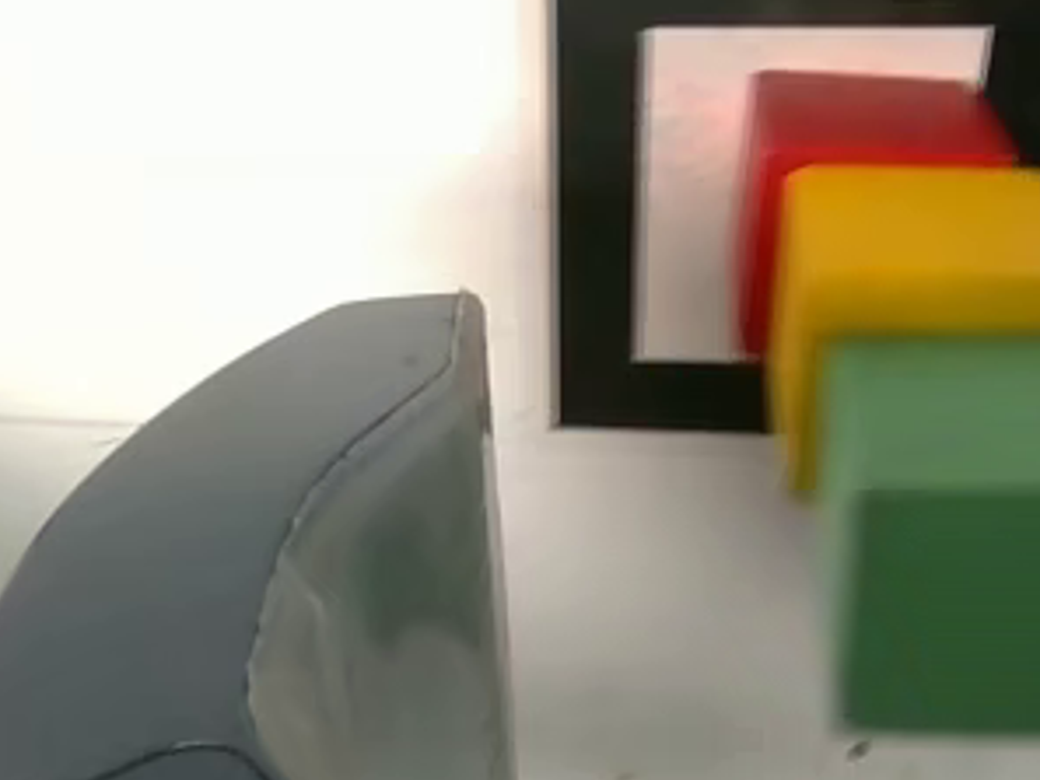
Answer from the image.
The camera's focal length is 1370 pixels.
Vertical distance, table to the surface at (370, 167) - 0 millimeters.
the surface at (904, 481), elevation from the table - 119 millimeters.
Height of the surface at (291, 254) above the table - 0 millimeters.
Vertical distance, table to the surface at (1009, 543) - 121 millimeters.
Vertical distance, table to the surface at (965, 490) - 121 millimeters.
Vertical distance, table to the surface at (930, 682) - 123 millimeters.
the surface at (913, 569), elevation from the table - 122 millimeters.
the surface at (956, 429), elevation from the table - 108 millimeters.
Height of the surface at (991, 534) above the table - 121 millimeters.
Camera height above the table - 256 millimeters.
